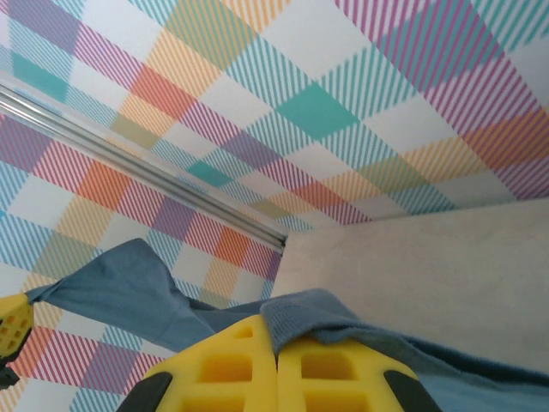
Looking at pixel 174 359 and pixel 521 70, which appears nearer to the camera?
pixel 174 359

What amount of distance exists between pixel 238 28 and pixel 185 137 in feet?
0.954

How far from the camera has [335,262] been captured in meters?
0.740

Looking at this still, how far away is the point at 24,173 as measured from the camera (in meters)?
0.668

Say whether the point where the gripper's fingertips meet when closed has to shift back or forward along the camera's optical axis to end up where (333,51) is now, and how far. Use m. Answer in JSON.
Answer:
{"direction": "forward", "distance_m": 0.276}

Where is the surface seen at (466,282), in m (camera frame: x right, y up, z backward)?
(0.293, -0.113, -0.501)

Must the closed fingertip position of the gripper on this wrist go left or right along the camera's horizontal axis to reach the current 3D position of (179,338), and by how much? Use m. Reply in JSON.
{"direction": "left", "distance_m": 0.100}

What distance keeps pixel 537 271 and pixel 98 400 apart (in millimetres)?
795

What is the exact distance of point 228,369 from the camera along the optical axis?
71mm

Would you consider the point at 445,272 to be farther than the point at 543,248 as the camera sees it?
Yes

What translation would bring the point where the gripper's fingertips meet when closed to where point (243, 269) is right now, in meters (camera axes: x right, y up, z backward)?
(-0.076, -0.134, -0.827)

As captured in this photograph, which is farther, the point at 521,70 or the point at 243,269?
the point at 243,269

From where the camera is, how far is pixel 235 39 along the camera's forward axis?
39.4 cm

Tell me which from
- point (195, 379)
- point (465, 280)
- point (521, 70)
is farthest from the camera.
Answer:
point (465, 280)

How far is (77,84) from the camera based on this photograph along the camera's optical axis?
0.576 m

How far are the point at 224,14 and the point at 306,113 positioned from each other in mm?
168

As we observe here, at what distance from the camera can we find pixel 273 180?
2.254 ft

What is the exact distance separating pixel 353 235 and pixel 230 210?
33.4 cm

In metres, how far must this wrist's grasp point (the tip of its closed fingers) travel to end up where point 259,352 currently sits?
0.024

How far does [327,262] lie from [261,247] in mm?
256

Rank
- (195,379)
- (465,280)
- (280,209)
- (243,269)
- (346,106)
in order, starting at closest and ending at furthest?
(195,379)
(346,106)
(465,280)
(280,209)
(243,269)

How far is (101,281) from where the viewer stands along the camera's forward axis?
1.352ft

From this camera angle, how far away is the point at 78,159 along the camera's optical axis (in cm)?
72.9

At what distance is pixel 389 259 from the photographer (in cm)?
62.9

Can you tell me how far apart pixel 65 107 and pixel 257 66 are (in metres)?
0.455

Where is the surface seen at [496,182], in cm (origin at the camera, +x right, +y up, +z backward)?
(32.8, 3.6, -48.5)

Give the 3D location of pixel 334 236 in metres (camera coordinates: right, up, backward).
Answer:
(0.149, -0.068, -0.779)
